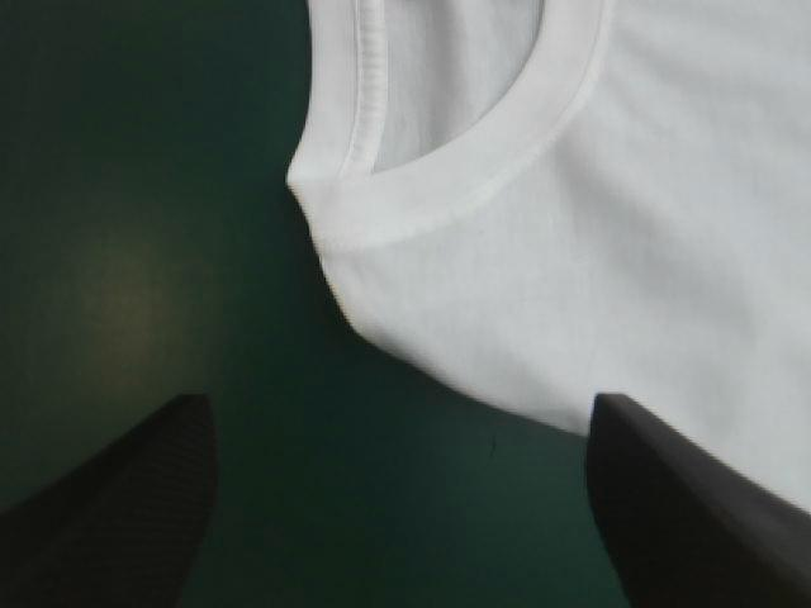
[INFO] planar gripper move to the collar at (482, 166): right by 2.8 centimetres / up by 2.9 centimetres
